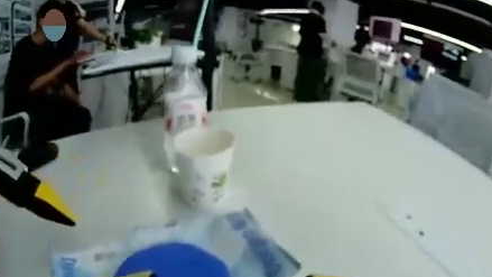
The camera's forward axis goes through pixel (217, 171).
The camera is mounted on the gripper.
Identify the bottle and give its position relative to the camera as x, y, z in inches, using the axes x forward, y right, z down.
(11.0, -2.0, -3.9)

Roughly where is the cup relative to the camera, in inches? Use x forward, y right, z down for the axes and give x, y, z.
(11.5, -1.2, -1.2)

